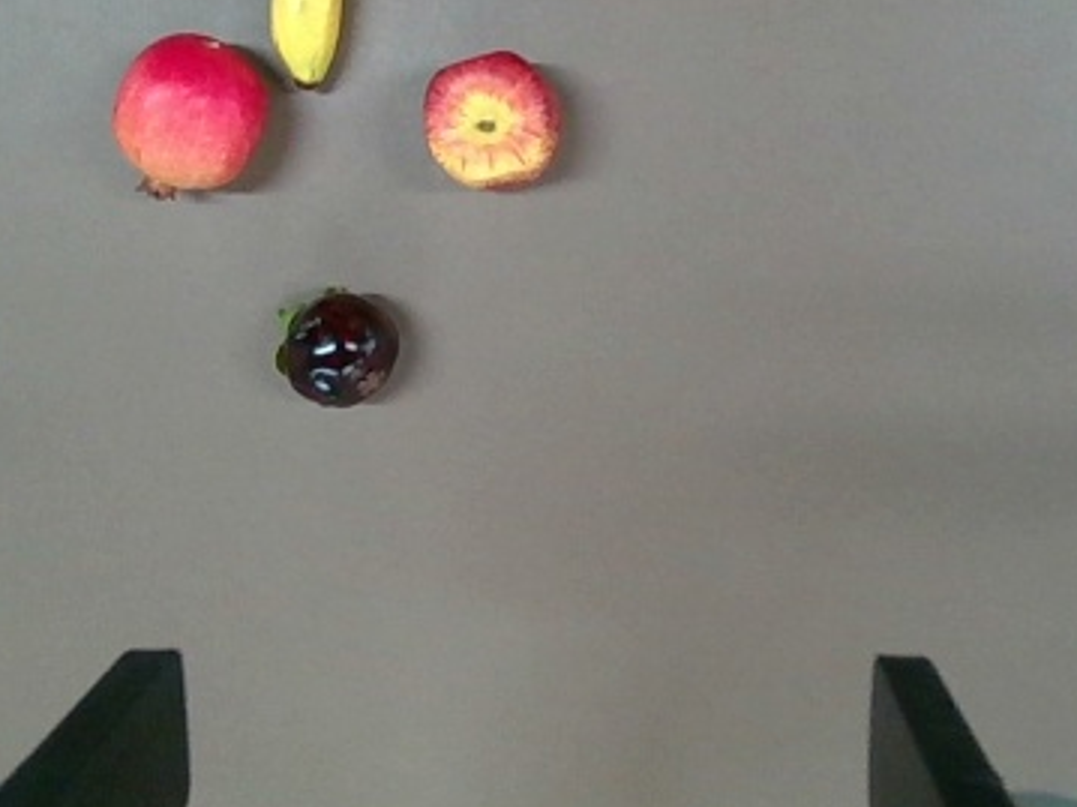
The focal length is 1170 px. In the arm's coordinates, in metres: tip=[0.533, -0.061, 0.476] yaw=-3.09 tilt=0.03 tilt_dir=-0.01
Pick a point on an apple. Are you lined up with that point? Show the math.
Apple: at (493, 121)
Going straight down, the gripper lands at: (611, 314)
Offset right in the image ≈ -0.054 m
Offset up in the image ≈ 0.104 m
Image right, in the arm's axes = (cos(yaw), sin(yaw)) = (cos(-3.09), sin(-3.09)) = (-0.999, -0.052)
Image up, in the arm's axes = (-sin(yaw), cos(yaw)) = (0.052, -0.999)
Move = offset right × image right + offset up × image up = -0.054 × (-0.999, -0.052) + 0.104 × (0.052, -0.999) = (0.059, -0.101) m
Target = tip + move = (0.533, -0.061) + (0.059, -0.101) = (0.592, -0.162) m
Length of the move = √(0.059² + (-0.101)²) = 0.117 m
Lined up (within 0.02 m)? 0.117 ≥ 0.02, so no
